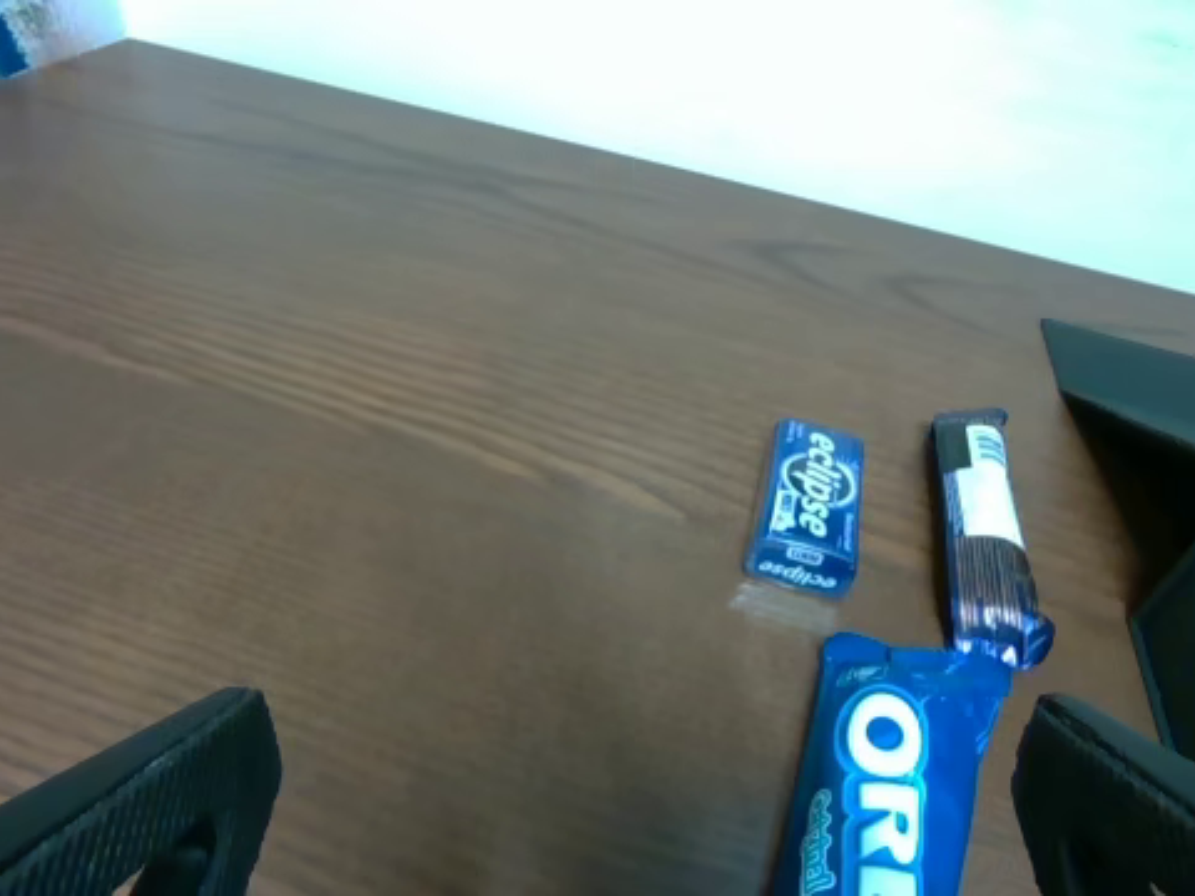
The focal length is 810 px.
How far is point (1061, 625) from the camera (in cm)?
31.5
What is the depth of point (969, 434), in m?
0.354
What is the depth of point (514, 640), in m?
0.272
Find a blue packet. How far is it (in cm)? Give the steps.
Pixel: (909, 700)
Edge pixels: (803, 758), (974, 795)
Size in the image = sqrt((974 - 803)**2 + (795 - 758)**2) = 175 px
Physical size ~ 4.6 cm
Distance = focal length * physical size / size in the image = 810 * 4.6 / 175 = 21.3 cm
